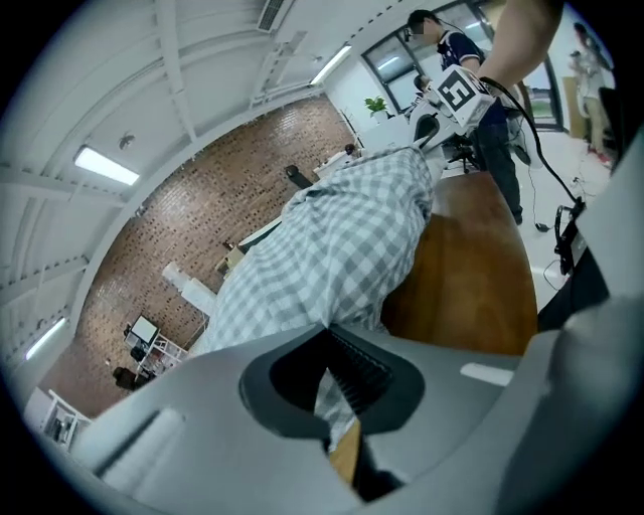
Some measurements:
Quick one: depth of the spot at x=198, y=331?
2.22 m
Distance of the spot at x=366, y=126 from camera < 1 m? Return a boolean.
False
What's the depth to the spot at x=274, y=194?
2.87 m
